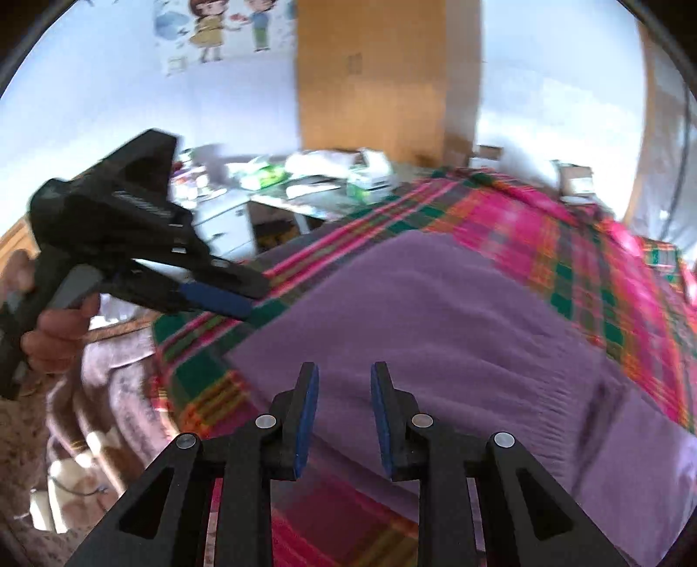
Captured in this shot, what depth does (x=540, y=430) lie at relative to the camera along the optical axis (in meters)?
0.107

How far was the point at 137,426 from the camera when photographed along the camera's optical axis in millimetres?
347

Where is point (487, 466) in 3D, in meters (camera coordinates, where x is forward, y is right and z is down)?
(0.059, 0.040, 0.048)

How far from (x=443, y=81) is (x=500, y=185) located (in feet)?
2.046

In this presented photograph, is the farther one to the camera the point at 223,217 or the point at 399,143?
the point at 399,143

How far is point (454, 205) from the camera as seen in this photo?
15.08 inches

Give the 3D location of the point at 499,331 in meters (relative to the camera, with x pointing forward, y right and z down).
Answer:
(0.160, 0.102, 0.021)

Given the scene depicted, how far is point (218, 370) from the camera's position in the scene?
0.180 m

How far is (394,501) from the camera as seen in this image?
0.105m

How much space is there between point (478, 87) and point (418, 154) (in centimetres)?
64.1

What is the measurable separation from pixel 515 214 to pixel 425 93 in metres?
0.757

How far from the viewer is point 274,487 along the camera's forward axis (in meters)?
0.121

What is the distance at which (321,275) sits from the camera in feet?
0.850

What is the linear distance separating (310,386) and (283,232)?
3.834 feet

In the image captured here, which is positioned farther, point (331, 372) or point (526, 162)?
point (526, 162)

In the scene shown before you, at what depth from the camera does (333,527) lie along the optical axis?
0.340 feet

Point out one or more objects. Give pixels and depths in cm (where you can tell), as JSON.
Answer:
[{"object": "tall wooden panel", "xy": [384, 78], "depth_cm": 81.5}, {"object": "pink fleecy cover", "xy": [109, 392]}, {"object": "purple knitted garment", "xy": [435, 314], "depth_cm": 17.9}]

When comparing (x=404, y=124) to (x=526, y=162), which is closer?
(x=404, y=124)
